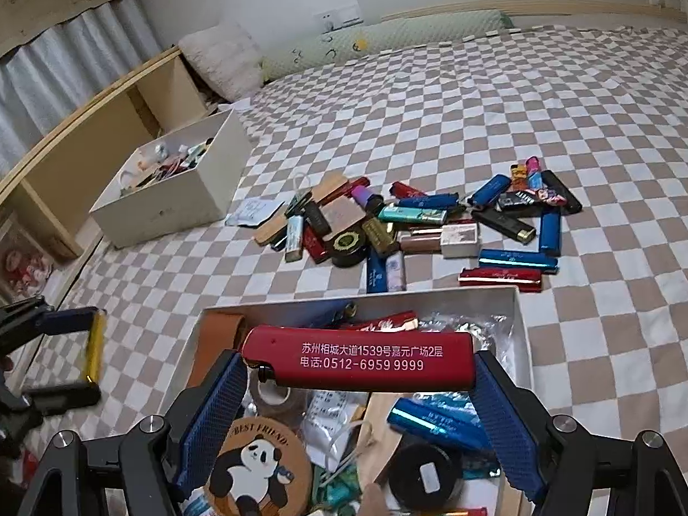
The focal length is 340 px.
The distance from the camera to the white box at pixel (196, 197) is 541mm.
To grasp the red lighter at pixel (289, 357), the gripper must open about 20mm.
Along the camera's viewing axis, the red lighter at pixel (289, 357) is 109mm out.
